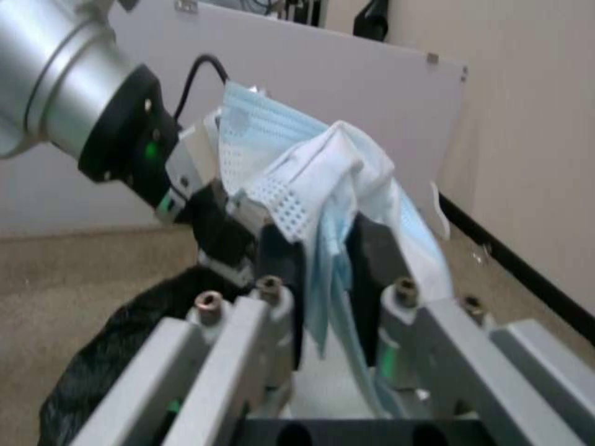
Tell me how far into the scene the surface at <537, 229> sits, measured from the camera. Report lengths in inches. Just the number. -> 35.6
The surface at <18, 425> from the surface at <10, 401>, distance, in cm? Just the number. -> 3.9
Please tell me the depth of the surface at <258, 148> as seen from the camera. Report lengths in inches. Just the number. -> 5.1
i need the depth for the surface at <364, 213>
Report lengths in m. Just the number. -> 0.131
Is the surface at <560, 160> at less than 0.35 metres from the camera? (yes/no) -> No.
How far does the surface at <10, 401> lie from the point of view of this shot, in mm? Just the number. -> 428
